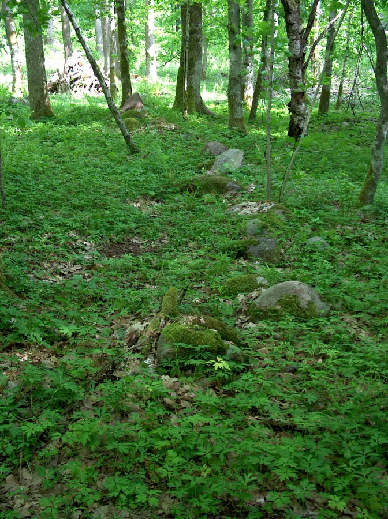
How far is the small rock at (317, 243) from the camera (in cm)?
625.0
